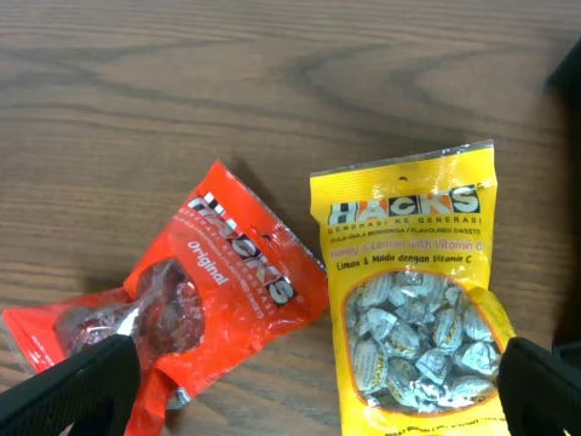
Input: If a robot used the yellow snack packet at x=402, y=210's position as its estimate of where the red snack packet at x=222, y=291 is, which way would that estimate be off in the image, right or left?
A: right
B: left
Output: A: right
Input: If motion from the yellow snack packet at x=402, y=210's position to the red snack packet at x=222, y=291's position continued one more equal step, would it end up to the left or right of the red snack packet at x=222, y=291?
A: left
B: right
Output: A: left
